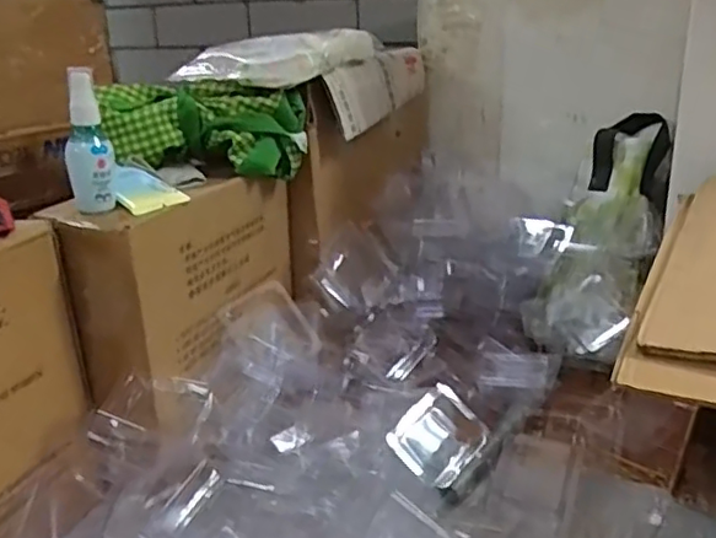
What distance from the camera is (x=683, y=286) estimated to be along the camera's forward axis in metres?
0.583

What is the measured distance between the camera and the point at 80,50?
816 mm

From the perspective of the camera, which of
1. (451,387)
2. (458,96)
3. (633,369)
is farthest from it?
(458,96)

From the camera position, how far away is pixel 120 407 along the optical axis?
61.6 centimetres

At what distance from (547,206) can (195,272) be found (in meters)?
0.574

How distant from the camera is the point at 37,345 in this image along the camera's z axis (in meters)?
0.584

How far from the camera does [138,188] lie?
662mm

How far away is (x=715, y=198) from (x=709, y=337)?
26.7cm

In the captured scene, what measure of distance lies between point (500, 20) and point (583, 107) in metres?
0.172

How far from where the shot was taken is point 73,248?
601mm

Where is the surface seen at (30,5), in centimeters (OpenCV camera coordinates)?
(-35.8, -28.7, 76.3)

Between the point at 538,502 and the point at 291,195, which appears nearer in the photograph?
the point at 538,502

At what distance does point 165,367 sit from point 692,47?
2.211ft

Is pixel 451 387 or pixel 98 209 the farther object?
pixel 451 387

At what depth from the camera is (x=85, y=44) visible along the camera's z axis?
32.35 inches

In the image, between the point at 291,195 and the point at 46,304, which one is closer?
the point at 46,304

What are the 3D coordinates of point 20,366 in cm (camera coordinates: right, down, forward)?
(-27.5, 7.9, 57.0)

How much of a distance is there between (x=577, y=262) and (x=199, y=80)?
510 millimetres

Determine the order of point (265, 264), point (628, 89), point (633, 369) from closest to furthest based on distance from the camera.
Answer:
point (633, 369)
point (265, 264)
point (628, 89)

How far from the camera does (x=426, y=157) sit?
3.473 feet

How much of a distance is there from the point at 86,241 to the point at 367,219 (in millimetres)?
384

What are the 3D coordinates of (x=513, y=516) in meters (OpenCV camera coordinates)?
(0.139, 0.221, 0.630)

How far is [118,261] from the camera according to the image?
0.595m
